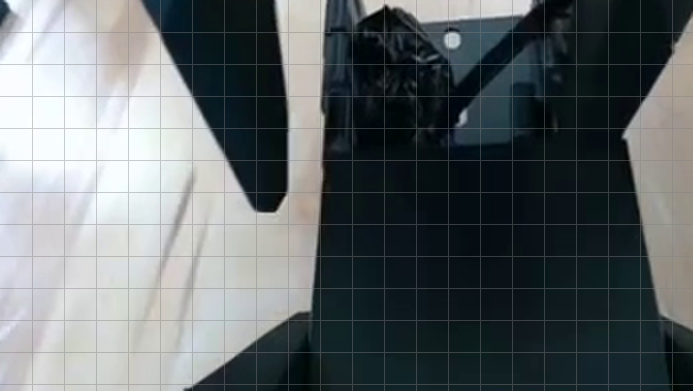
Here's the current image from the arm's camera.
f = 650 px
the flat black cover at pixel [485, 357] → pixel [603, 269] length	2 centimeters.
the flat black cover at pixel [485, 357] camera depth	8 centimeters.
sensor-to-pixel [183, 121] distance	24 centimeters.
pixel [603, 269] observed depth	9 centimeters.
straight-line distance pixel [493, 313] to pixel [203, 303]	12 centimeters.
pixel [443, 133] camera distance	13 centimeters.
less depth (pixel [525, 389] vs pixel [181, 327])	Pixel [525, 389].
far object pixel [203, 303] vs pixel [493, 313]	Pixel [203, 303].
